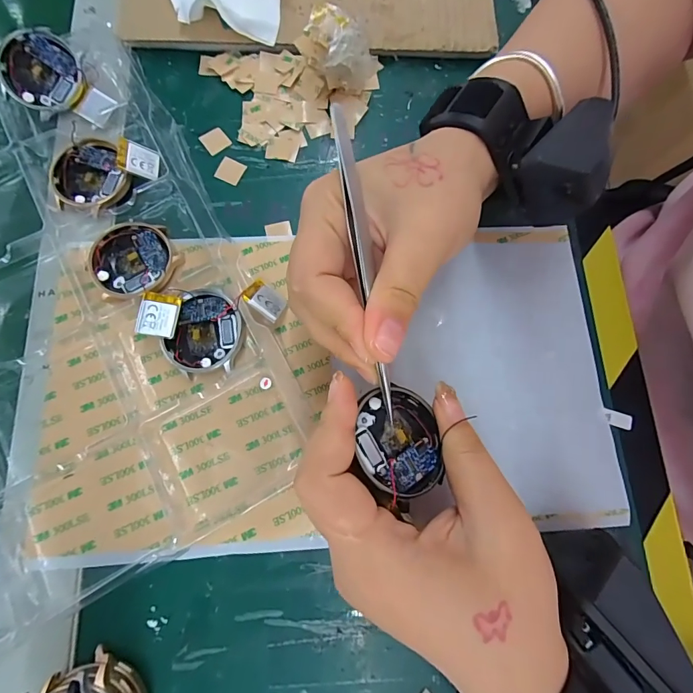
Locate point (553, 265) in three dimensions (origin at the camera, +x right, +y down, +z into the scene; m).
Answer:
(0.126, -0.050, 0.240)

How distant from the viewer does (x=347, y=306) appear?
15.6cm

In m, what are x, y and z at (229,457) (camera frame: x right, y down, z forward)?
(-0.060, 0.056, 0.211)

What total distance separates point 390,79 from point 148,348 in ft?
0.762

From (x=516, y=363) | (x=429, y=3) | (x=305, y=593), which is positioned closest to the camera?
(x=305, y=593)

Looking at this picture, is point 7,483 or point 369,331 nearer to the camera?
point 369,331

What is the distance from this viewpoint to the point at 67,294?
223mm

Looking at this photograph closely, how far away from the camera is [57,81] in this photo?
0.772 ft

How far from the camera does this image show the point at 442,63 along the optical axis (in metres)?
0.262

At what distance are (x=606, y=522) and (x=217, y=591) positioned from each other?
19.7 cm

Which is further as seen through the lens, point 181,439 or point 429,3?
point 429,3

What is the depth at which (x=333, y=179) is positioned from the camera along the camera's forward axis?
16.0 centimetres

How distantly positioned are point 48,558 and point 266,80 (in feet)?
0.969

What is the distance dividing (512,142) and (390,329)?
116mm

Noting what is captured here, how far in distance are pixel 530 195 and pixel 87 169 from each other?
248 millimetres

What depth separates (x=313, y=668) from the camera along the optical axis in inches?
7.73

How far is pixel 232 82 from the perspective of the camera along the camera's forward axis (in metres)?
0.251

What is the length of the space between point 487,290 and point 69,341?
9.31 inches

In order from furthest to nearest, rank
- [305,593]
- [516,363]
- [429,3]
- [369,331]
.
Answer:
1. [429,3]
2. [516,363]
3. [305,593]
4. [369,331]

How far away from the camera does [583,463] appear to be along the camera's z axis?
0.218m

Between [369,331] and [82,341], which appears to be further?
[82,341]

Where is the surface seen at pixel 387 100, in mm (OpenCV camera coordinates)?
(27, -165, 257)

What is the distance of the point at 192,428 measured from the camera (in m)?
0.213
